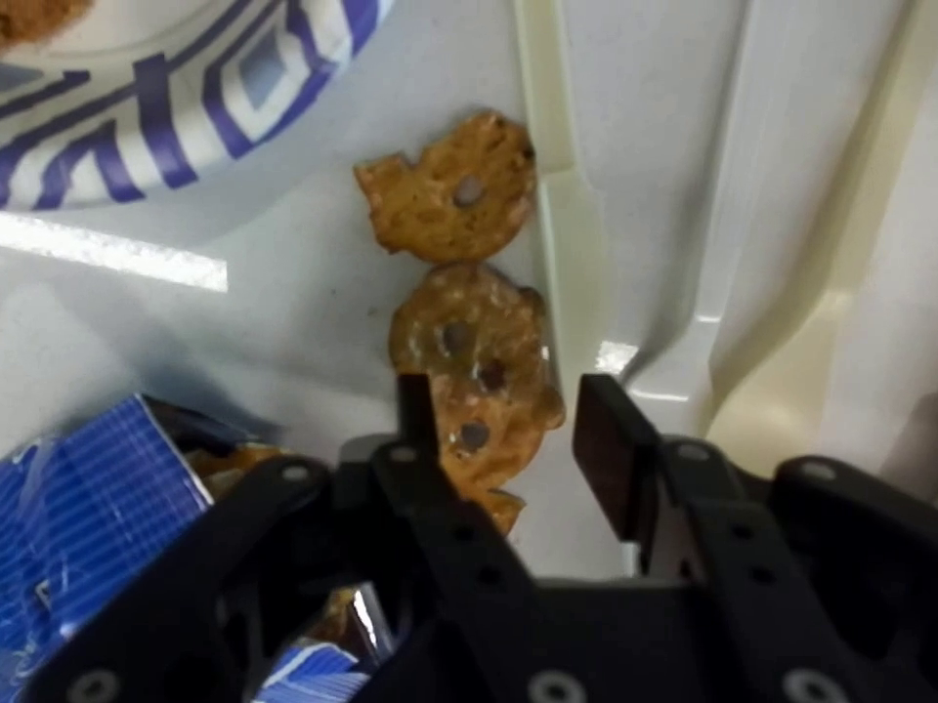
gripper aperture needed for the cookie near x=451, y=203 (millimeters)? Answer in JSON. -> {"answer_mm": 40}
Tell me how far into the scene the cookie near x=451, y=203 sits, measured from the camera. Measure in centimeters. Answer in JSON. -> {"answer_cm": 17.0}
